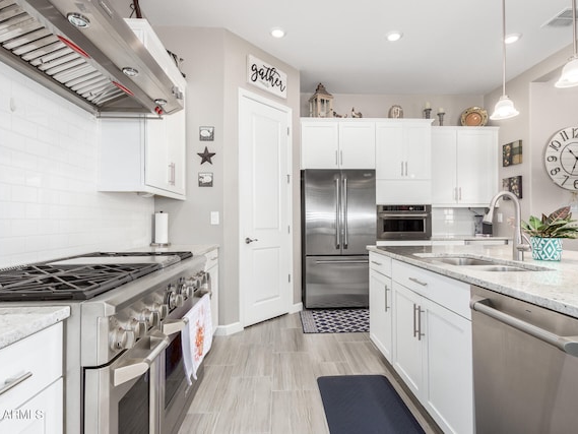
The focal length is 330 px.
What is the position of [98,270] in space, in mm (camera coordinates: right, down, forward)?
(-758, 214, 1322)

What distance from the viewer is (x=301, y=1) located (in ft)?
9.23

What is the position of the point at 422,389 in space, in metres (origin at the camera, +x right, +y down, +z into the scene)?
(0.72, 0.94, 1.76)

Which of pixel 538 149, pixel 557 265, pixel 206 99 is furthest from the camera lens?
pixel 538 149

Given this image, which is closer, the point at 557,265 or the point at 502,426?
the point at 502,426

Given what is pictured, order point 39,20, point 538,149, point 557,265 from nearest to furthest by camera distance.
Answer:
point 39,20, point 557,265, point 538,149

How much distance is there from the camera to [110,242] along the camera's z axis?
229cm

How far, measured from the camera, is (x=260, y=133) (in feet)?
11.7

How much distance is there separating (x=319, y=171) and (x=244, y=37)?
65.9 inches

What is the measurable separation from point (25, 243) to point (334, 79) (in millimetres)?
3962

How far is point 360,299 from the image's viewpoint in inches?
160

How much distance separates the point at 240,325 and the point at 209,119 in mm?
2054

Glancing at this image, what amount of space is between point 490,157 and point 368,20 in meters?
2.80

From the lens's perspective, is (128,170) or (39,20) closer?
(39,20)

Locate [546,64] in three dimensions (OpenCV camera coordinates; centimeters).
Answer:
(300, -178, 376)

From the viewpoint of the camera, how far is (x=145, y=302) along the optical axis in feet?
3.74

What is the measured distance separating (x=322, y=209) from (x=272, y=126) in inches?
45.7

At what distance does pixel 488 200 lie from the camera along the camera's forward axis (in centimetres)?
462

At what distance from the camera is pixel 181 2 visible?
283cm

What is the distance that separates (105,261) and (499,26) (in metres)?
3.93

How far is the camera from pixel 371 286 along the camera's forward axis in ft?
9.14

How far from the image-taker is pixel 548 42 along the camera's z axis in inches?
135

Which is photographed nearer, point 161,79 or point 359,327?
point 161,79
